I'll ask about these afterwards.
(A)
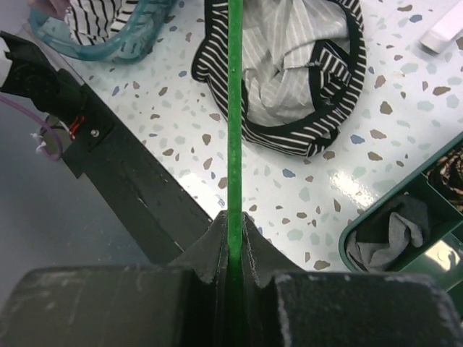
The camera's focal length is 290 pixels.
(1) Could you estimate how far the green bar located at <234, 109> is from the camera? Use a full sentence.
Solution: The green bar located at <234, 109> lies at roughly 0.11 m from the camera.
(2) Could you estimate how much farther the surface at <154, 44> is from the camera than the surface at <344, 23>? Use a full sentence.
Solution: Behind the surface at <344, 23>, at a greater camera distance, sits the surface at <154, 44>, by 0.18 m.
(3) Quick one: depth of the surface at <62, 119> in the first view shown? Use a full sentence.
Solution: The surface at <62, 119> in the first view shown sits 0.51 m from the camera.
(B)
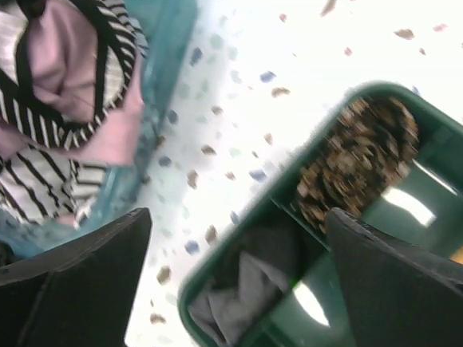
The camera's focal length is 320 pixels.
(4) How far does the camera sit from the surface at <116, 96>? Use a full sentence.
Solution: The range from the camera to the surface at <116, 96> is 0.29 m.
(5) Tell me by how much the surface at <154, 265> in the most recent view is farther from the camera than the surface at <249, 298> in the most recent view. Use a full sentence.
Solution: Along the optical axis, the surface at <154, 265> in the most recent view is offset behind the surface at <249, 298> in the most recent view by 0.11 m.
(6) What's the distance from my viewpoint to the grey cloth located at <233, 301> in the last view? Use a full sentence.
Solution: The distance between the lens and the grey cloth located at <233, 301> in the last view is 0.25 m.
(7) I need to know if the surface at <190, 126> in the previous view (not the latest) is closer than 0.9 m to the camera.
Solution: yes
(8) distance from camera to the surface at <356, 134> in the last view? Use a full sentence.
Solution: From where the picture was taken, the surface at <356, 134> in the last view is about 0.24 m away.
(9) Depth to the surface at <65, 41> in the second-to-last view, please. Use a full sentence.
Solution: The camera sees the surface at <65, 41> in the second-to-last view at a depth of 0.49 m.
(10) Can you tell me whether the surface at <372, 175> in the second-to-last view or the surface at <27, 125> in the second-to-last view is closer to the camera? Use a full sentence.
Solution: Out of the surface at <372, 175> in the second-to-last view and the surface at <27, 125> in the second-to-last view, closest to the camera is the surface at <372, 175> in the second-to-last view.
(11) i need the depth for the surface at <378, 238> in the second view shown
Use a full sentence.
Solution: In camera coordinates, the surface at <378, 238> in the second view shown has a depth of 0.10 m.
